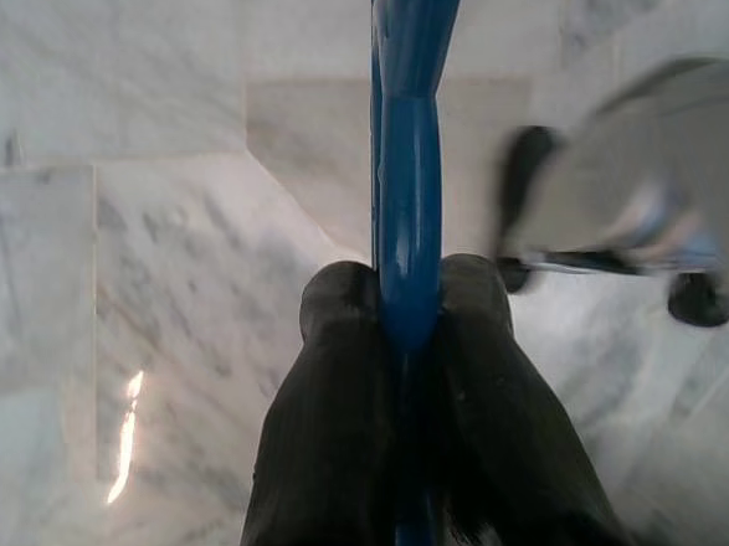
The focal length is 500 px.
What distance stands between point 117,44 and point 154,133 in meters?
0.11

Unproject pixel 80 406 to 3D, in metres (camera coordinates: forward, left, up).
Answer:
(0.717, 0.412, -0.194)

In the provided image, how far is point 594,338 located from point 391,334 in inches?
25.25

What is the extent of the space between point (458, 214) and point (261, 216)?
240 millimetres

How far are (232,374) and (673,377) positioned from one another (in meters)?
0.58

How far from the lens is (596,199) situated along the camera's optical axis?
28.5 centimetres

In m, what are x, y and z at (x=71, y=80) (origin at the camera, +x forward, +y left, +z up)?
(0.599, 0.358, 0.236)

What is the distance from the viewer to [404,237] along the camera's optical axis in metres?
0.07

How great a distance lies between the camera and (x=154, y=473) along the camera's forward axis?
74.0 cm

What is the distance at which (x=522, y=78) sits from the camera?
0.56 m

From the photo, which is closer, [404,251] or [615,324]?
[404,251]

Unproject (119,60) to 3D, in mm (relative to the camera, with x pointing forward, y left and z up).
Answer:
(587, 293, 255)

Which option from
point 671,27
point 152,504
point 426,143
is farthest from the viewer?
point 152,504

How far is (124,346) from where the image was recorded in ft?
2.21

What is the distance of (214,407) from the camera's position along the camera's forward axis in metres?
0.69

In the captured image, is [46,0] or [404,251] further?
[46,0]

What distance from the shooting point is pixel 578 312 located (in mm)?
634

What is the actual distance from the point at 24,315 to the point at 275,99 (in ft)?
1.52

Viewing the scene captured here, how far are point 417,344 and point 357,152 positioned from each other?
53.5cm

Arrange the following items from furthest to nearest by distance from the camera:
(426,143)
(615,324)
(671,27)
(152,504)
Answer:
(152,504) > (615,324) > (671,27) > (426,143)

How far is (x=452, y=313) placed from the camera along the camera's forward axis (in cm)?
7.3

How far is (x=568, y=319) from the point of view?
2.090 ft

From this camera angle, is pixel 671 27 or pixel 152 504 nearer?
pixel 671 27
